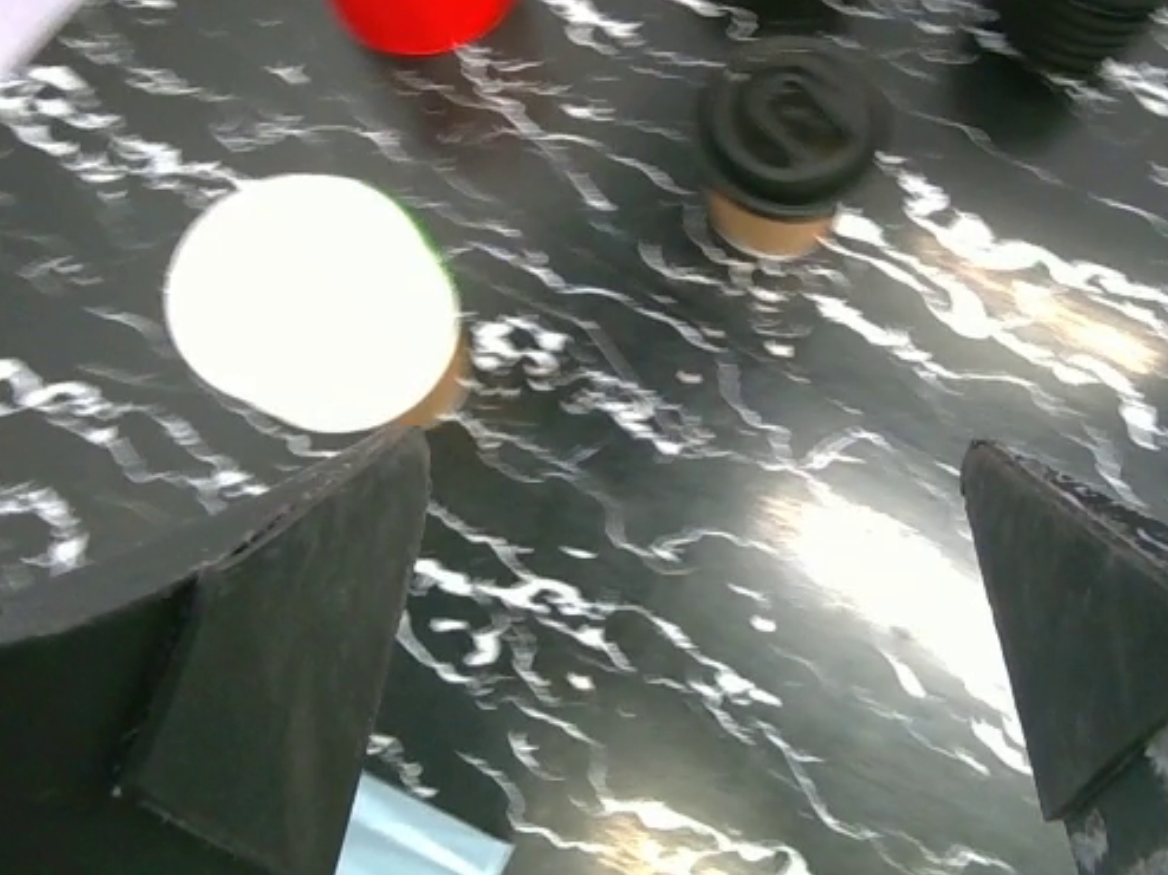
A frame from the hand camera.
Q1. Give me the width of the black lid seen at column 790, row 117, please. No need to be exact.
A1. Around 3 in, I'd say.

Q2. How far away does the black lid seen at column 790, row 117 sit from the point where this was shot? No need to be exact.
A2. About 16 in.

